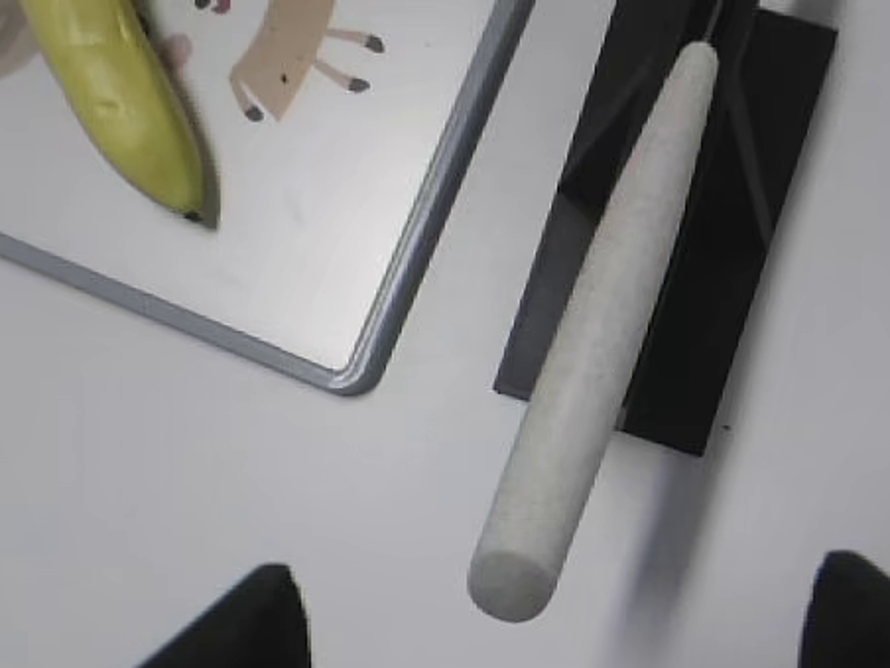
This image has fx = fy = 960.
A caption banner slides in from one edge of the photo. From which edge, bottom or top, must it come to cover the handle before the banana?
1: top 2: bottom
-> 2
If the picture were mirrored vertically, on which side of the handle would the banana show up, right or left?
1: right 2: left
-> 2
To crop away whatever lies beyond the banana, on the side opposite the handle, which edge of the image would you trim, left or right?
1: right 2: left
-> 2
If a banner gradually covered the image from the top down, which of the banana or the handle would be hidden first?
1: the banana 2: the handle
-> 1
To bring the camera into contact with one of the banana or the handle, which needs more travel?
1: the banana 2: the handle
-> 1
